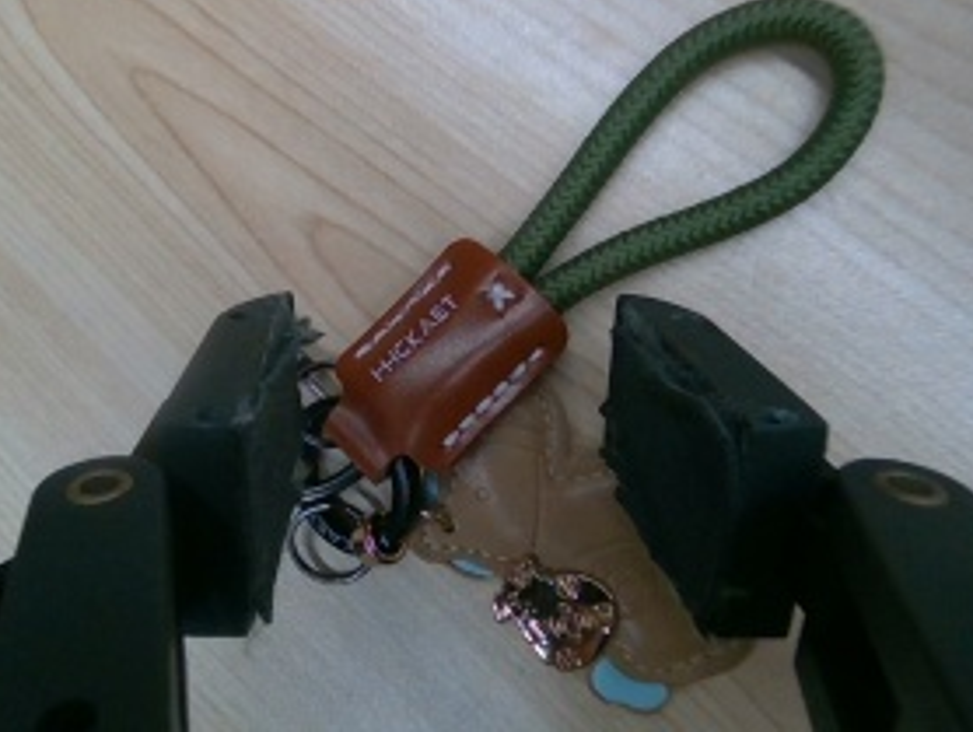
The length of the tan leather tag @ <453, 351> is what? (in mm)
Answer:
Roughly 38 millimeters at its longest.
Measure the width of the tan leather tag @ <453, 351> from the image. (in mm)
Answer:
I'd estimate 23 millimeters.
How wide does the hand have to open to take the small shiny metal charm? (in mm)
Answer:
About 18 millimeters across.
